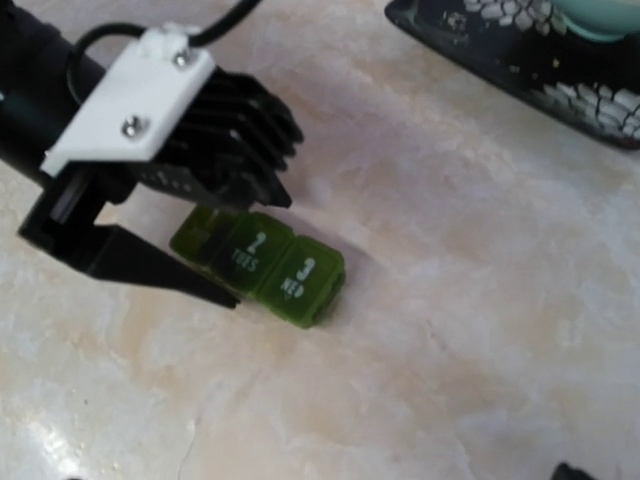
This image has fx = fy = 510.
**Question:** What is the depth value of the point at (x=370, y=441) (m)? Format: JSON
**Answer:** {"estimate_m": 0.224}

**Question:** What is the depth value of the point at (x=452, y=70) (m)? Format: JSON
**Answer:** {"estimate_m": 0.325}

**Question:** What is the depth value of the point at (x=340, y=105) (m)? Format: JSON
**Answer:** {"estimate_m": 0.321}

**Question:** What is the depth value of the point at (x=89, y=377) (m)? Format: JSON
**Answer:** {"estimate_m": 0.254}

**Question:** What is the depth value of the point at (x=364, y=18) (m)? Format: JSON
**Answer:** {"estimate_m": 0.360}

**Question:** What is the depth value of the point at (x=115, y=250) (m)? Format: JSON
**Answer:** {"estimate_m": 0.182}

